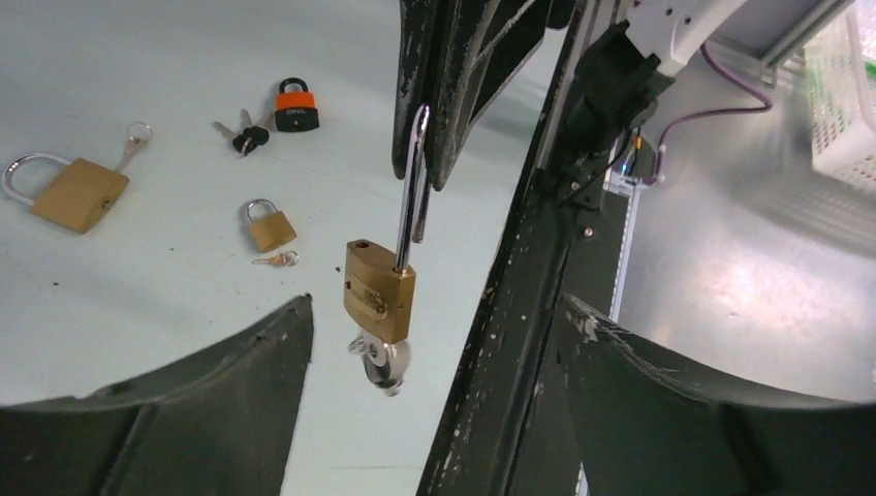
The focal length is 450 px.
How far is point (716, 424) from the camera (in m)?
0.063
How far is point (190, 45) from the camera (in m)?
0.521
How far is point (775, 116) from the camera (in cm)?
63.7
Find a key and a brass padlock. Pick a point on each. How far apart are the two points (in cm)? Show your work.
Key: at (137, 128), depth ≈ 46.6 cm
Brass padlock: at (272, 231), depth ≈ 43.3 cm
Gap across the image ≈ 19.2 cm
Depth gap = 46.6 - 43.3 = 3.3 cm
Straight-line distance = √(gap across the image² + depth gap²) = √(19.2² + 3.3²) = 19.5 cm
